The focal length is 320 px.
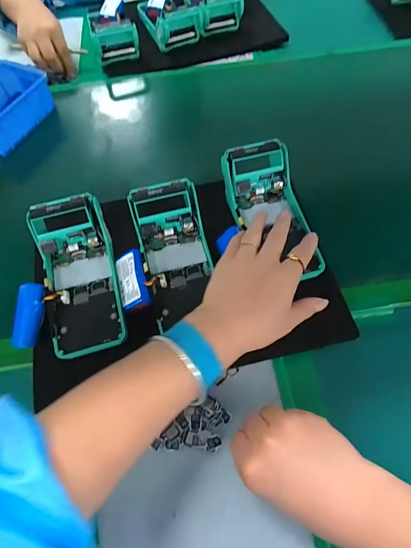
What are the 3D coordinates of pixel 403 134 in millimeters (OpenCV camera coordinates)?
(457, -322, 759)

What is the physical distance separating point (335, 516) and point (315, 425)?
56 millimetres

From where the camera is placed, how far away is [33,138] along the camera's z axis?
533mm

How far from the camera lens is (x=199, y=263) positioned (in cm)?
37.9

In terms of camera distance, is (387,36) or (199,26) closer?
(199,26)

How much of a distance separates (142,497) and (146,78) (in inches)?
26.27

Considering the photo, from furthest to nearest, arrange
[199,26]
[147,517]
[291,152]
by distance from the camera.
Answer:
[291,152] → [199,26] → [147,517]

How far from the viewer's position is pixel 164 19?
55.7cm

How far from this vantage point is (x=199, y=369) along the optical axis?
0.253 metres

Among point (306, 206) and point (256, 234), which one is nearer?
point (256, 234)

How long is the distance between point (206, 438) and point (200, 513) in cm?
6.2

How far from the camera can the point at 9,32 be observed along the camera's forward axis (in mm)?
623

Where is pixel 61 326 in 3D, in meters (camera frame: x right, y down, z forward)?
(-0.154, 0.056, 0.342)

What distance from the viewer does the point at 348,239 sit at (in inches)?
34.43

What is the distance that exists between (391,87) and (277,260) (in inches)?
27.00

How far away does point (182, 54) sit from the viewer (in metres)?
0.620

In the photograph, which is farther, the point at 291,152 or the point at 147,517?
the point at 291,152

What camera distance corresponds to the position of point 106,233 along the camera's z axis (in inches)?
14.81

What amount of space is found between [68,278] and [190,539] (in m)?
0.287

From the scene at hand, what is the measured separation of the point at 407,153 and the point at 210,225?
573 mm

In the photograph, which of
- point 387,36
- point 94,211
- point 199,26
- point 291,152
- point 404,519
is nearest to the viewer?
point 404,519

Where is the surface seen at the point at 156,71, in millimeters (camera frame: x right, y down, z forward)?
(-92, -383, 614)

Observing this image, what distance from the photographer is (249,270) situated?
302mm
